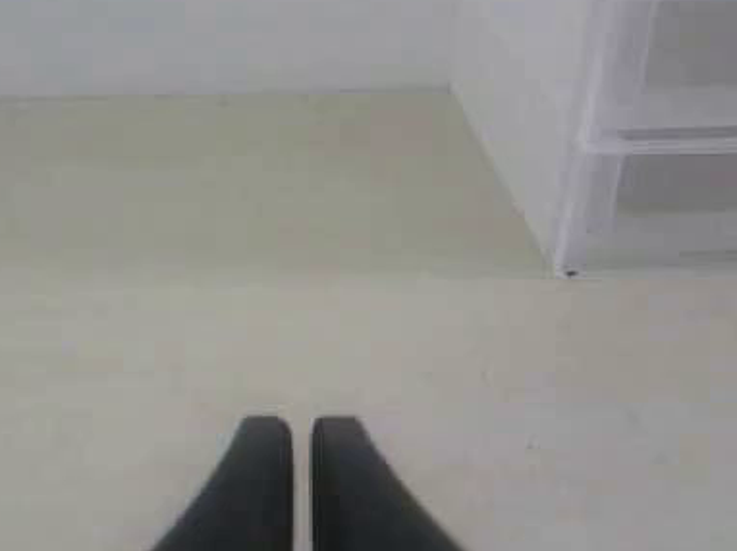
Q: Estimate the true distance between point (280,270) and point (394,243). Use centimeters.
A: Looks like 6.8 centimeters.
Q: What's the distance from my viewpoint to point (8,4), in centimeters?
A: I'd estimate 61.8 centimeters.
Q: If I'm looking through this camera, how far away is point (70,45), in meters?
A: It's about 0.639 meters away.
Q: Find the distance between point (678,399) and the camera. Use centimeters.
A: It's about 43.0 centimeters away.
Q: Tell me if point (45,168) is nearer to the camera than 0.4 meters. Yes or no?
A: no
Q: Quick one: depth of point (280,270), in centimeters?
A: It's 49.3 centimeters away.
